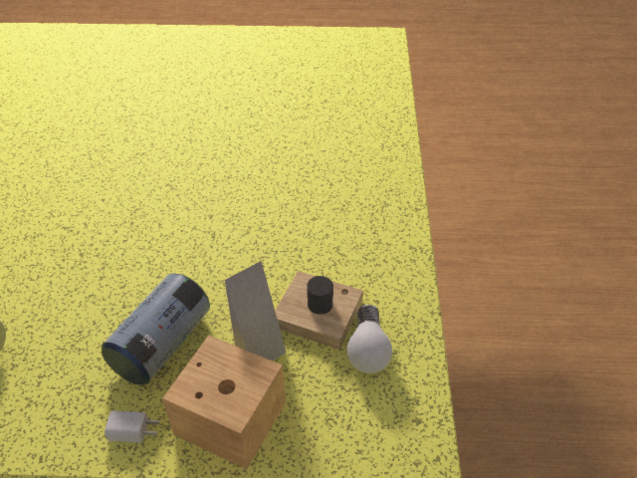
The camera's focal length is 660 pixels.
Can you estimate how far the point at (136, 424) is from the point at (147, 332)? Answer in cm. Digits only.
10
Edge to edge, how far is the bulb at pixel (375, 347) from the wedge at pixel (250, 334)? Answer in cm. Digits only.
7
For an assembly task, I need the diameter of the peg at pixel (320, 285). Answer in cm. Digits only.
3
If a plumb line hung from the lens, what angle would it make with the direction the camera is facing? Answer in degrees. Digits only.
45
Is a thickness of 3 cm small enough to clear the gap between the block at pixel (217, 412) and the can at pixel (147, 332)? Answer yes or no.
Yes.
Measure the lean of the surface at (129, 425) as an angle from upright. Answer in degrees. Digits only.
88
